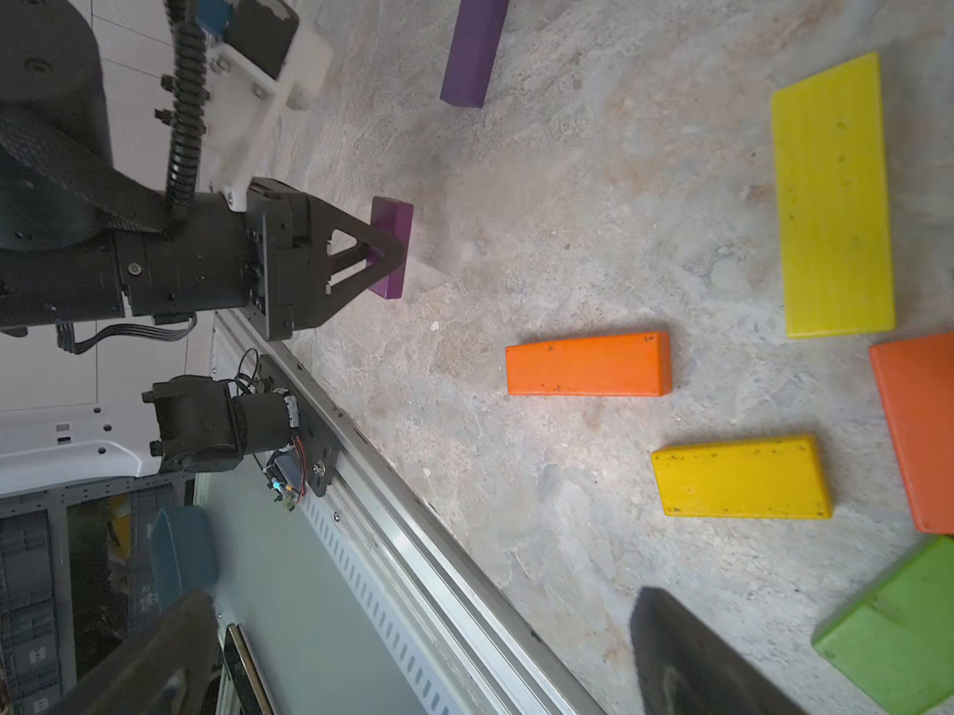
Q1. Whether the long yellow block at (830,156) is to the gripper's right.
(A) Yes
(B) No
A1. A

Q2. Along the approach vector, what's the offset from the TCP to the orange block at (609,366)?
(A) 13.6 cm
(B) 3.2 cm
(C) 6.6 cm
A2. A

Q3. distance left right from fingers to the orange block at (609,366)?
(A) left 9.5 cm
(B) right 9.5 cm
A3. B

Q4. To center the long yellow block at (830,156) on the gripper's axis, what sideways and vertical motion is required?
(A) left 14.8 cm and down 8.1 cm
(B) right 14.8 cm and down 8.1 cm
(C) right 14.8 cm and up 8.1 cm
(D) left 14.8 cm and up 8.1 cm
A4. C

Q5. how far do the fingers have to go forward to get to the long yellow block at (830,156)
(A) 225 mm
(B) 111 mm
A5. B

